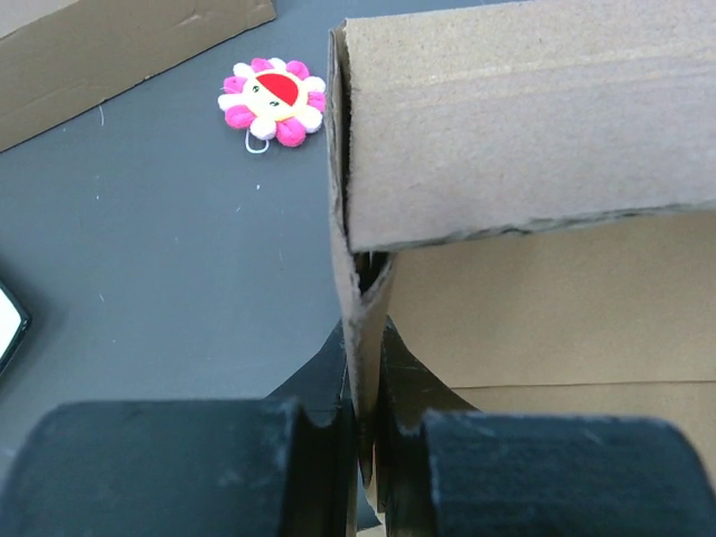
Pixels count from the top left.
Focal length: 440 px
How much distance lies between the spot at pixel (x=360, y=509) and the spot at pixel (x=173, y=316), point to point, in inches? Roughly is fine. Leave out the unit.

6

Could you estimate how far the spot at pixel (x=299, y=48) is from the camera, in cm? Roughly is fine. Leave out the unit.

30

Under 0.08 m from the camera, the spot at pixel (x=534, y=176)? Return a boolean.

True

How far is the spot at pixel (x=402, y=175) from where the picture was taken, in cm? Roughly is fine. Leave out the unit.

7

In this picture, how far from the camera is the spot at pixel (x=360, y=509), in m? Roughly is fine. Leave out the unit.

0.20

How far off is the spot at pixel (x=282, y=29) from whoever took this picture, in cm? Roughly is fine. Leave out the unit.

31

